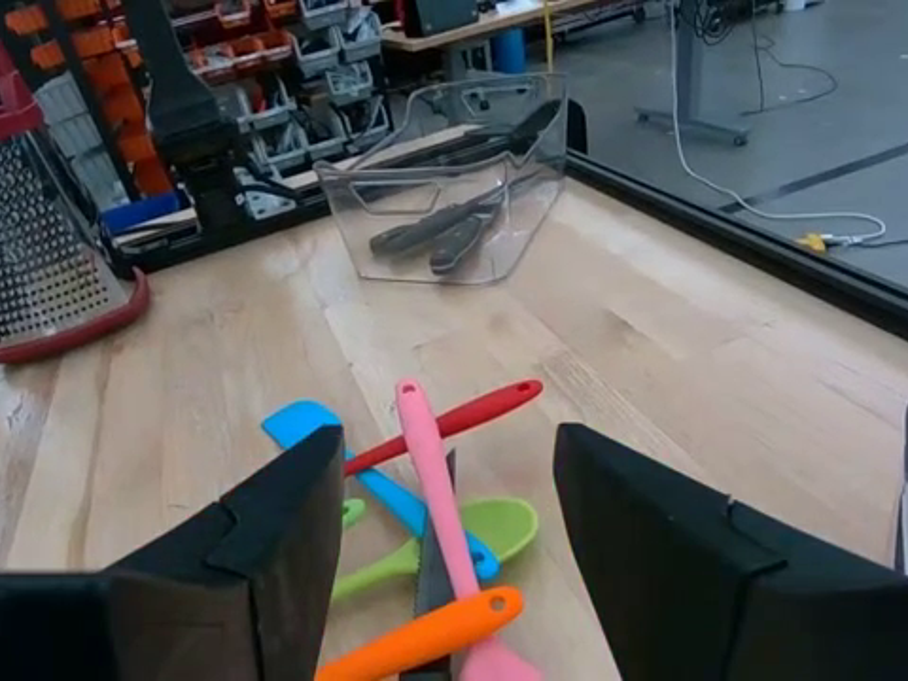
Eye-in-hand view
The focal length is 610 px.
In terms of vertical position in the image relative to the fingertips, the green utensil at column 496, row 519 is further down.
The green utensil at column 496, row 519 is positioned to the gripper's right.
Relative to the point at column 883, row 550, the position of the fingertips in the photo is higher.
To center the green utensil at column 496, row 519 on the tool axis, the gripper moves 4.1 centimetres to the right and 12.9 centimetres down.
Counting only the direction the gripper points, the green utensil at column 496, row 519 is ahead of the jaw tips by 15.4 centimetres.
